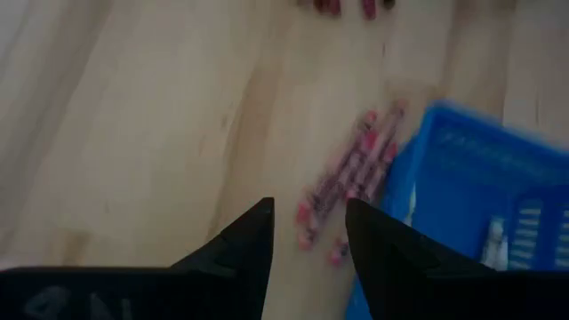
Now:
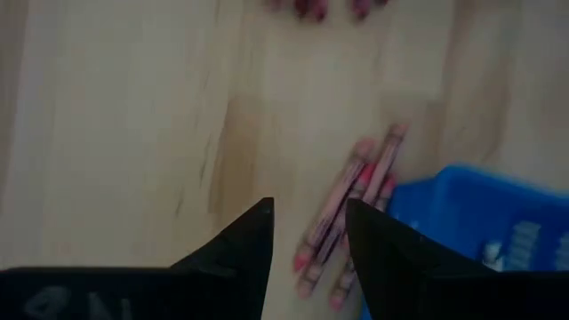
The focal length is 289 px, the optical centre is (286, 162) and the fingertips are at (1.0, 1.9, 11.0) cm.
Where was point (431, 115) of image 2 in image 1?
[431, 97]
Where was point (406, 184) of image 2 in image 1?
[405, 149]
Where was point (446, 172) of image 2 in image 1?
[429, 115]
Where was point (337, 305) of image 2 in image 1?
[335, 261]
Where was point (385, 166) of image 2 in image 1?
[386, 135]
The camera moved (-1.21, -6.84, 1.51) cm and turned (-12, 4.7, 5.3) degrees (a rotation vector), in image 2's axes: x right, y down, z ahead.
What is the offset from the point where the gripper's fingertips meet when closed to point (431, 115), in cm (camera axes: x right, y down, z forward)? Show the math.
In image 1: (431, 97)
Lens distortion: small
With the camera's turn undone = (431, 97) rotated by (12, -4.7, -5.3) degrees = (403, 20)
Parallax in y = 20 - 115 = -95 px
Pixels from centre = 20 - 162 = -142 px
Depth = (focal length · move down - pixels from centre · move ahead) / parallax = (289 · (-6.84) - (-142) · 1.51) / (-95) = (-1976.76 - (-214.42)) / (-95) = -1762.34 / (-95) = 18.6 cm
Right of the camera = (x - centre x) · depth / focal length = (431 - 286) · 18.6 / 289 = 9.3 cm
Down from the camera = (y - centre y) · depth / focal length = (115 - 162) · 18.6 / 289 = -3.0 cm
From the fingertips = (right, down, depth) - fingertips = (9.3, -3.0, 18.6) - (1.0, 1.9, 11.0) = (8.3, -4.9, 7.6) cm
Would closing now pinch that exact spot? no
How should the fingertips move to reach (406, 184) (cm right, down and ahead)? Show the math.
In image 1: (405, 149)
Lens distortion: small
With the camera's turn undone = (405, 149) rotated by (12, -4.7, -5.3) degrees = (377, 78)
Parallax in y = 78 - 184 = -106 px
Pixels from centre = 78 - 162 = -84 px
Depth = (focal length · move down - pixels from centre · move ahead) / parallax = (289 · (-6.84) - (-84) · 1.51) / (-106) = (-1976.76 - (-126.84)) / (-106) = -1849.92 / (-106) = 17.5 cm
Right of the camera = (x - centre x) · depth / focal length = (406 - 286) · 17.5 / 289 = 7.3 cm
Down from the camera = (y - centre y) · depth / focal length = (184 - 162) · 17.5 / 289 = 1.3 cm
From the fingertips = (right, down, depth) - fingertips = (7.3, 1.3, 17.5) - (1.0, 1.9, 11.0) = (6.3, -0.6, 6.5) cm
Would closing now pinch that exact spot? no
